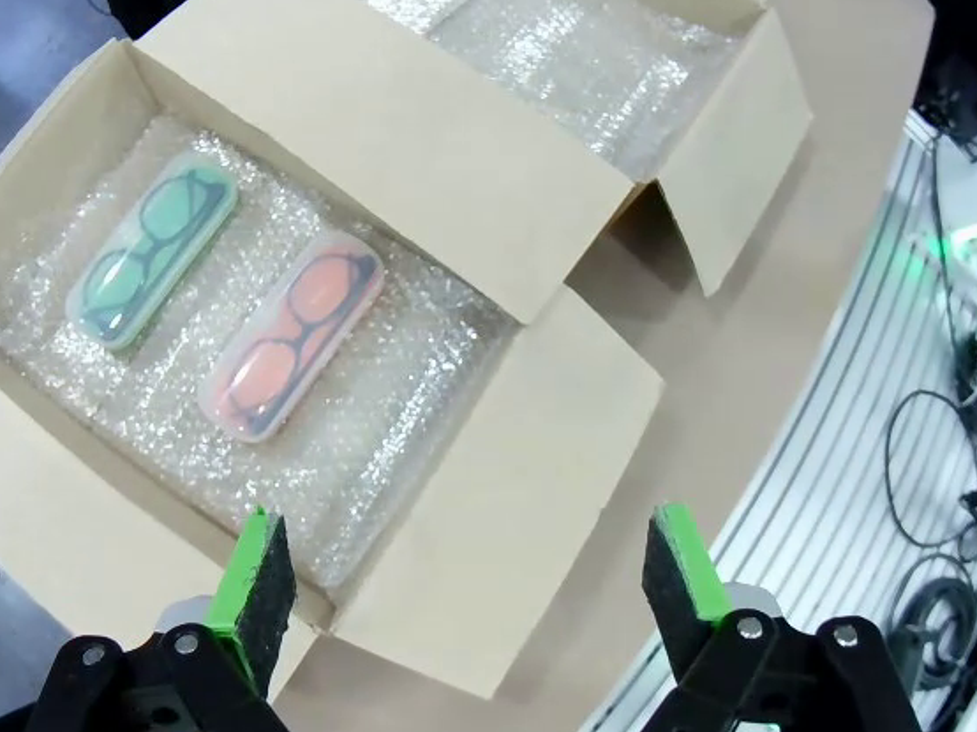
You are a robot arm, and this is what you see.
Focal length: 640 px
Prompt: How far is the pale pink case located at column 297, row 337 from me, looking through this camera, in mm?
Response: Close to 456 millimeters.

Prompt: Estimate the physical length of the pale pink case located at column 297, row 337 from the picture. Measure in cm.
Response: Roughly 17 centimeters.

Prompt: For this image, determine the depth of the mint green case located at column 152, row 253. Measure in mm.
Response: Roughly 421 millimeters from the viewpoint.

